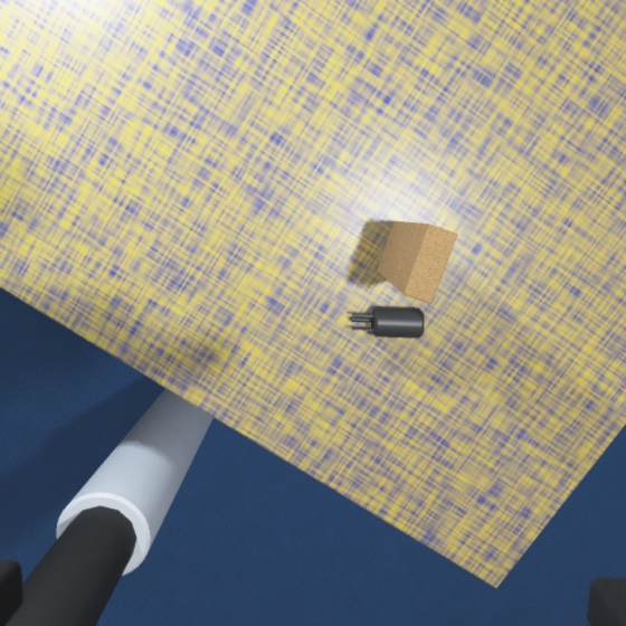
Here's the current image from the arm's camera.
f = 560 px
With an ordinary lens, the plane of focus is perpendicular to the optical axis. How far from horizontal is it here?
about 10 degrees
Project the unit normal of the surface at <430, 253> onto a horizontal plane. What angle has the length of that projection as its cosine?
about 90 degrees
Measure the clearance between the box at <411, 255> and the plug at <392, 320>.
about 2.5 centimetres
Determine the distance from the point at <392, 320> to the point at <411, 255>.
about 12.0 centimetres
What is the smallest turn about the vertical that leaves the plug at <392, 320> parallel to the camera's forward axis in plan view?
about 88 degrees
